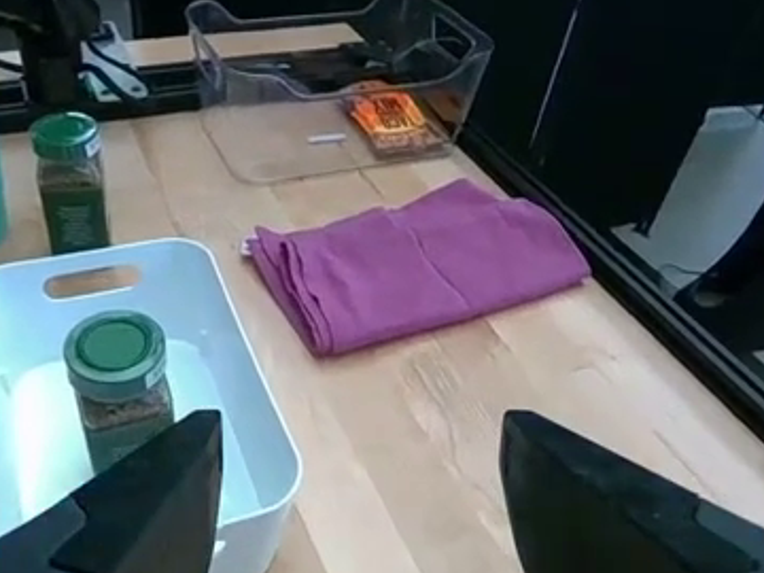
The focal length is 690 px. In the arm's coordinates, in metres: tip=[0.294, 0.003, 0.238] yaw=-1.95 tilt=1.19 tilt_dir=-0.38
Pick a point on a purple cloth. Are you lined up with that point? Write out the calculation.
Purple cloth: at (391, 272)
Where the gripper would land if it went straight down: below the picture
Error right in the picture ≈ 0.061 m
Error up in the picture ≈ 0.333 m
Picture right, in the arm's axes = (cos(yaw), sin(yaw)) = (cos(-1.95), sin(-1.95)) = (-0.370, -0.929)
Picture up, in the arm's axes = (-sin(yaw), cos(yaw)) = (0.929, -0.370)
Move = error right × picture right + error up × picture up = 0.061 × (-0.370, -0.929) + 0.333 × (0.929, -0.370) = (0.287, -0.180) m
Goal = tip + move = (0.294, 0.003) + (0.287, -0.180) = (0.581, -0.177) m
Distance to move = √(0.287² + (-0.180)²) = 0.339 m
Lined up (within 0.02 m)? 0.339 ≥ 0.02, so no
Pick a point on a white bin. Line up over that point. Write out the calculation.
White bin: at (39, 467)
Where the gripper would land if it went straight down: below the picture
Error right in the picture ≈ -0.154 m
Error up in the picture ≈ 0.158 m
Picture right, in the arm's axes = (cos(yaw), sin(yaw)) = (cos(-1.95), sin(-1.95)) = (-0.370, -0.929)
Picture up, in the arm's axes = (-sin(yaw), cos(yaw)) = (0.929, -0.370)
Move = error right × picture right + error up × picture up = -0.154 × (-0.370, -0.929) + 0.158 × (0.929, -0.370) = (0.204, 0.085) m
Goal = tip + move = (0.294, 0.003) + (0.204, 0.085) = (0.498, 0.088) m
Distance to move = √(0.204² + 0.085²) = 0.221 m
Lined up before moving (within 0.02 m)? 0.221 ≥ 0.02, so no
